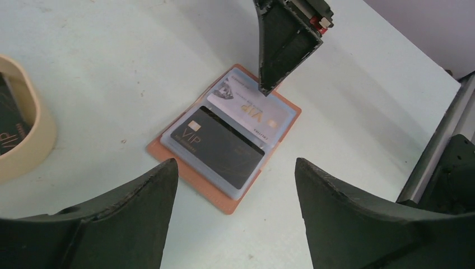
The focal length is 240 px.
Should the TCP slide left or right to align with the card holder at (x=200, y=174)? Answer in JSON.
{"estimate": "left"}
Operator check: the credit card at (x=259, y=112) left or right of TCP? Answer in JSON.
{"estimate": "right"}
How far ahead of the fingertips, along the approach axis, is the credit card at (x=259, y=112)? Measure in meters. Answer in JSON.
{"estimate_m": 0.116}
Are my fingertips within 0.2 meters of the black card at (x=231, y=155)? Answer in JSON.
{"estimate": true}
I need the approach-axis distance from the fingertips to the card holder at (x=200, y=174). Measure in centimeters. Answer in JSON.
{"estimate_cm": 3.6}
